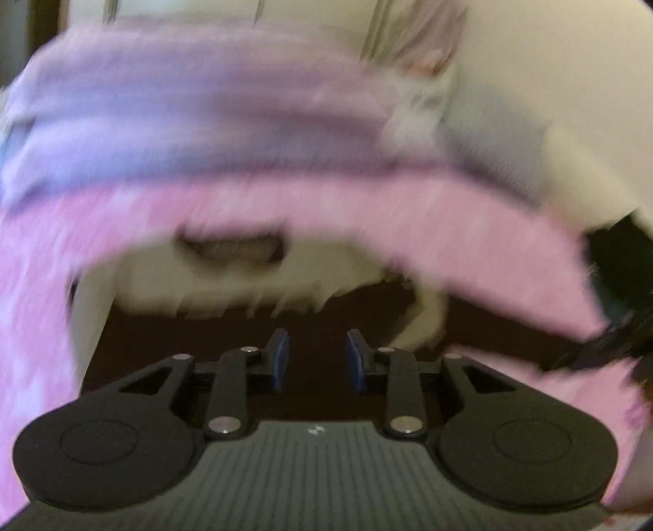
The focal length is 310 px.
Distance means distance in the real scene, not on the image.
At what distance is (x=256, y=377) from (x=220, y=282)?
252 mm

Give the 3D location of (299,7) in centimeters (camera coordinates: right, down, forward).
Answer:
(-15.9, -162.1, 146.3)

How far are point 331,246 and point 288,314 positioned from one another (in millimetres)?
130

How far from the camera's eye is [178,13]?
3.772ft

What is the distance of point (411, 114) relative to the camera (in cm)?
72.2

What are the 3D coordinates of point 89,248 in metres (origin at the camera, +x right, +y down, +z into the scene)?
(-0.336, -0.024, 0.349)

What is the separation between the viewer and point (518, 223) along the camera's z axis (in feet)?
2.294

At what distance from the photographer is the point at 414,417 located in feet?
0.209

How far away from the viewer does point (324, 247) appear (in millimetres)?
414

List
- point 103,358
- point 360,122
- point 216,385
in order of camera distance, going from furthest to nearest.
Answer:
point 360,122 > point 103,358 > point 216,385

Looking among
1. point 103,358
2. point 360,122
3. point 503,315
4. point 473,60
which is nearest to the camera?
point 103,358

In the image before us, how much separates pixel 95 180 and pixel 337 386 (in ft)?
1.643

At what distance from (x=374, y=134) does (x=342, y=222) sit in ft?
0.902

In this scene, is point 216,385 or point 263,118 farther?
point 263,118

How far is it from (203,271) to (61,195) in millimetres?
363

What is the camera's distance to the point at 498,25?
0.861m

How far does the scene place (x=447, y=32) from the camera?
3.481ft

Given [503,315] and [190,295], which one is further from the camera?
[503,315]

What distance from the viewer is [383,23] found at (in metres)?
1.270

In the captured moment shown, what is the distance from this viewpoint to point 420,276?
0.420m

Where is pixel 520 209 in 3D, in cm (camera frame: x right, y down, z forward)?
(57.1, -16.2, 78.3)

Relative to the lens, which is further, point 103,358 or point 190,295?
point 190,295

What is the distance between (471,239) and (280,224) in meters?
0.352
